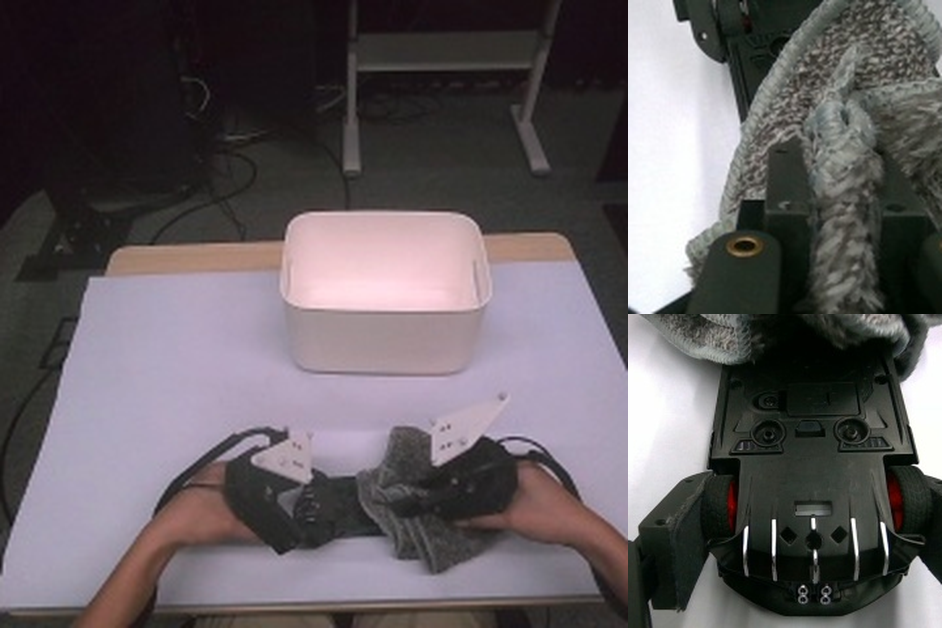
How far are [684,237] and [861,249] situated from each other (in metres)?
0.099

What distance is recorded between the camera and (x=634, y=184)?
0.173m

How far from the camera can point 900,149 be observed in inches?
4.21

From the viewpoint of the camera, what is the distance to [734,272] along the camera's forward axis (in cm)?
6.4

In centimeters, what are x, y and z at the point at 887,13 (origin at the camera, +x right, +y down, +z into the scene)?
(3.0, -4.2, 12.7)

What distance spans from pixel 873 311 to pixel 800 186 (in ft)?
0.080

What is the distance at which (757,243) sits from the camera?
0.070 meters

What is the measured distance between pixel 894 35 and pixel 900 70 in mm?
11

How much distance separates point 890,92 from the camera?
110 millimetres

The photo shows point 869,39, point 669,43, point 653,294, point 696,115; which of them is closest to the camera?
point 869,39

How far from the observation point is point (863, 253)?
2.98 inches

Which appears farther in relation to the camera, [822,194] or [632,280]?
[632,280]

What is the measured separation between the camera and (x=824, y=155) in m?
0.087

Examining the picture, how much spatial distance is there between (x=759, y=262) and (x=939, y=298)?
2.6 centimetres

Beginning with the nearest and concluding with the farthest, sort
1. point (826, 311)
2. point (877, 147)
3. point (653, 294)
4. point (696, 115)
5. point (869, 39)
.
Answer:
1. point (826, 311)
2. point (877, 147)
3. point (869, 39)
4. point (653, 294)
5. point (696, 115)

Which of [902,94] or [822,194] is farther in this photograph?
[902,94]

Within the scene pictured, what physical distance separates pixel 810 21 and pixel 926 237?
0.078 metres

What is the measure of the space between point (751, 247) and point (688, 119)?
123mm

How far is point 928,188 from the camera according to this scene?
11.5cm

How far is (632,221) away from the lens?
166 millimetres

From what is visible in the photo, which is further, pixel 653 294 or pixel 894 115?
pixel 653 294

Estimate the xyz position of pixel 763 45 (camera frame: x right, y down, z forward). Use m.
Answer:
(-0.008, -0.041, 0.162)

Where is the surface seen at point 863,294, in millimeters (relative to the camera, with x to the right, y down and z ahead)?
(13, 22, 73)
